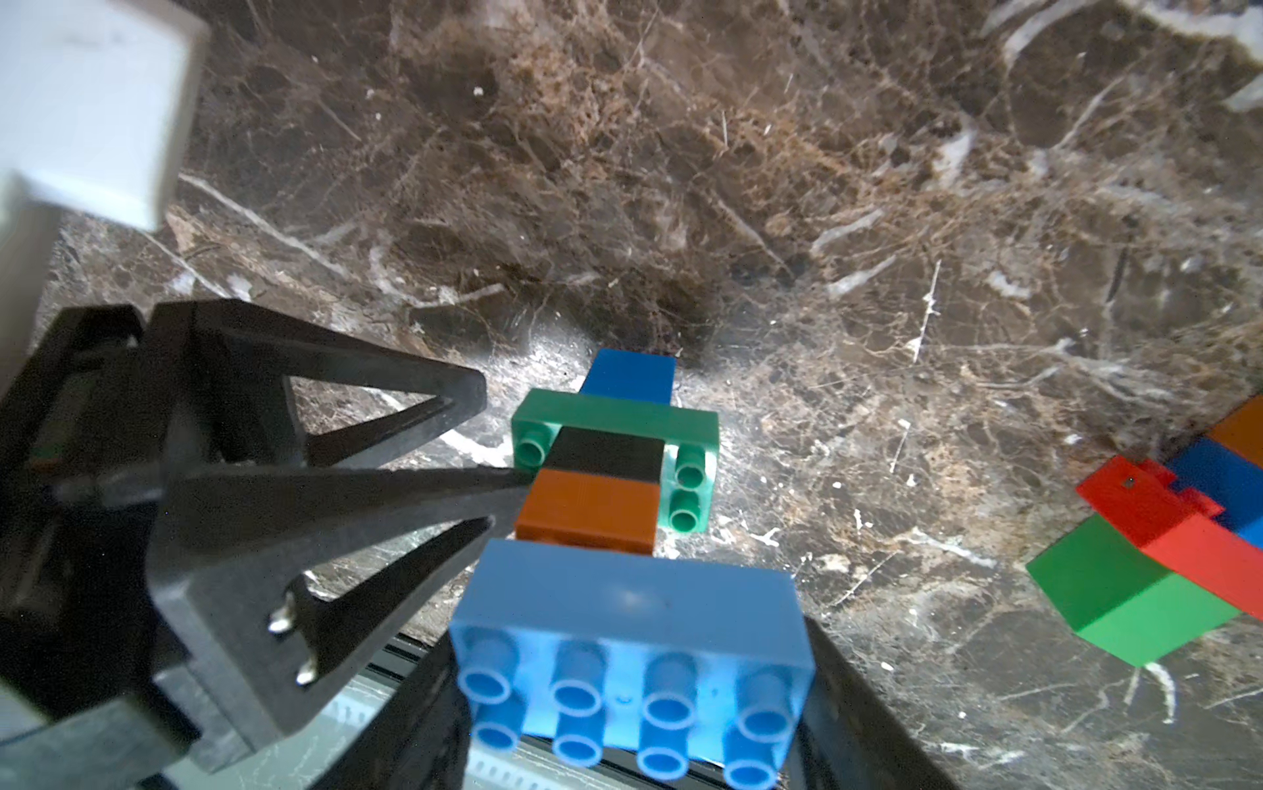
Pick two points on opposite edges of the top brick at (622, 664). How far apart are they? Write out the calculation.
Actual span ≈ 6.2 cm
Edges: (452, 645), (810, 686)
Apparent span = √((810 - 452)² + (686 - 645)²) = 360 px
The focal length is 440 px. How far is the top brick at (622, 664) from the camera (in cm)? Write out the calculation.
Distance = focal length × actual span / apparent span = 440 × 6.2 / 360 = 7.6 cm
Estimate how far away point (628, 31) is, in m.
0.137
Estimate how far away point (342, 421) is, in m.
0.221
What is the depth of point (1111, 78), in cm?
12.6
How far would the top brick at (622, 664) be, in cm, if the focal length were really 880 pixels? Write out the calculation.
Distance = focal length × actual span / apparent span = 880 × 6.2 / 360 = 15.2 cm
